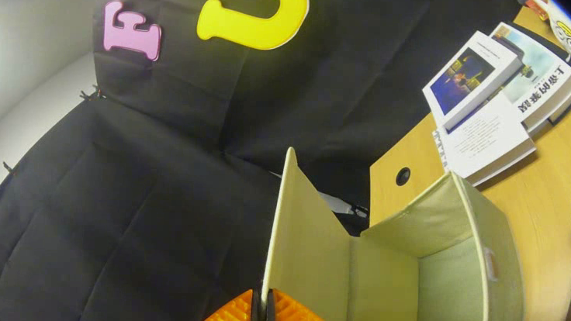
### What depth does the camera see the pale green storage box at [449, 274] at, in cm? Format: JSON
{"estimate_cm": 31.2}

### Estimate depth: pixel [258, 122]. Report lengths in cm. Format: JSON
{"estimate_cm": 92.8}

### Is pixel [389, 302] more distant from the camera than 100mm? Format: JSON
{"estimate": true}

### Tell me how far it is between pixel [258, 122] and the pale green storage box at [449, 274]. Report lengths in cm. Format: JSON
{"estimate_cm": 80.7}

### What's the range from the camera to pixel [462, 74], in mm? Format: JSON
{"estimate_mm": 391}

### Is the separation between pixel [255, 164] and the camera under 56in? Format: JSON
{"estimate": true}

